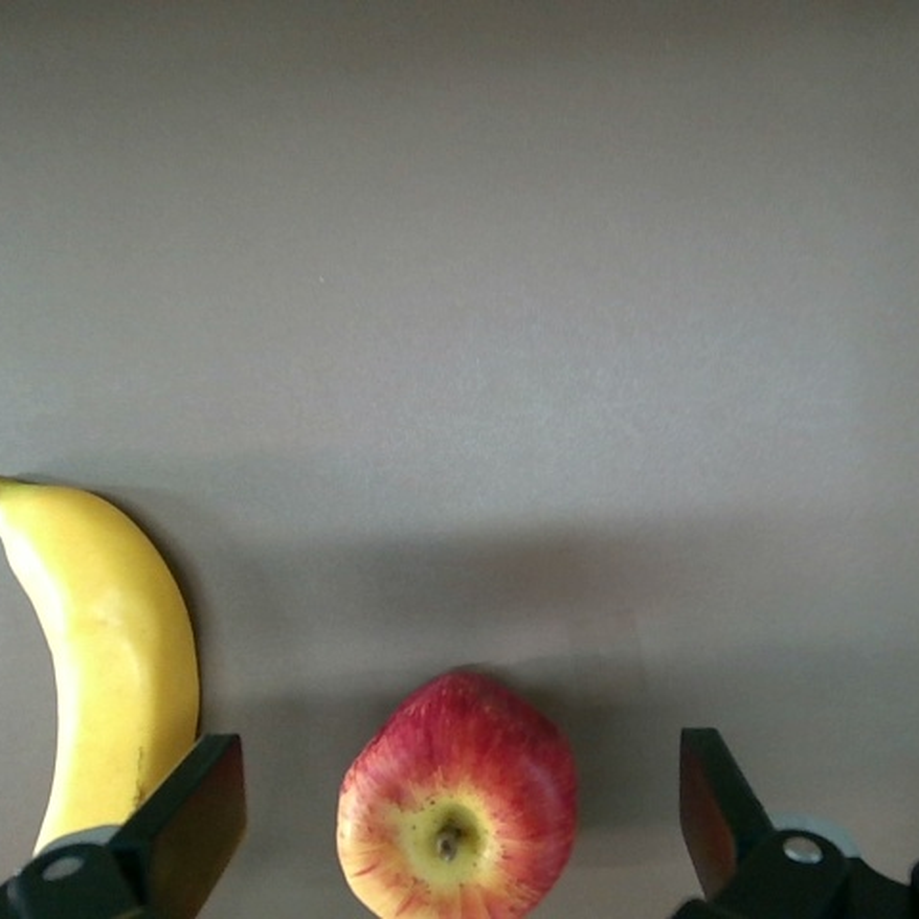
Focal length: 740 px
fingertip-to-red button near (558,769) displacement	red button not found
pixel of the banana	(102,651)
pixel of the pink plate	no pink plate visible
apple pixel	(456,824)
